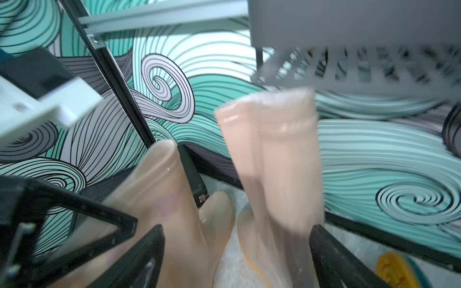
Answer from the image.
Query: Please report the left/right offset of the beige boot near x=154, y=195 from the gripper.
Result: My estimate is 83 millimeters left.
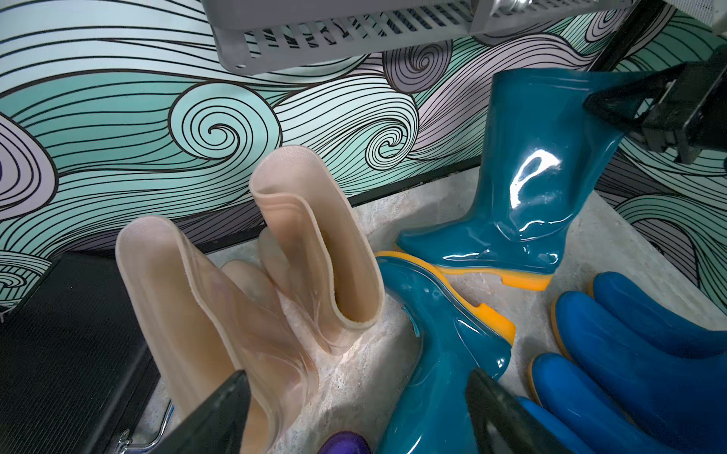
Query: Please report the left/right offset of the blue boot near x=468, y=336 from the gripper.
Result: My estimate is 152 millimeters right.
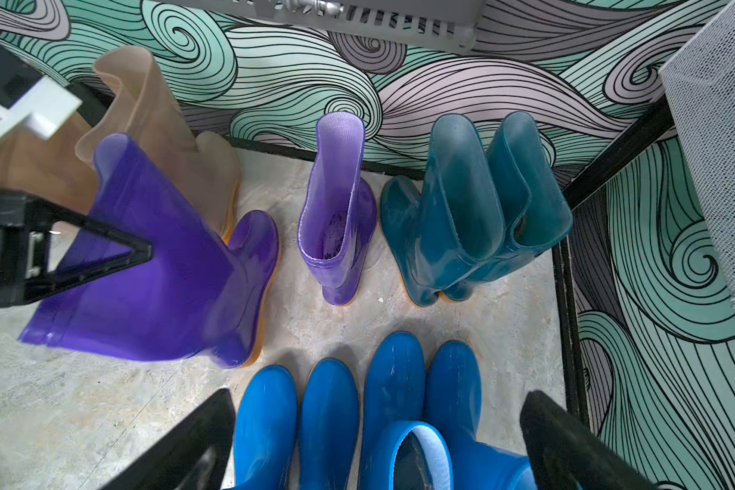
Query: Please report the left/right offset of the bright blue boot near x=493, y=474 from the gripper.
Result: My estimate is 91 millimeters right.
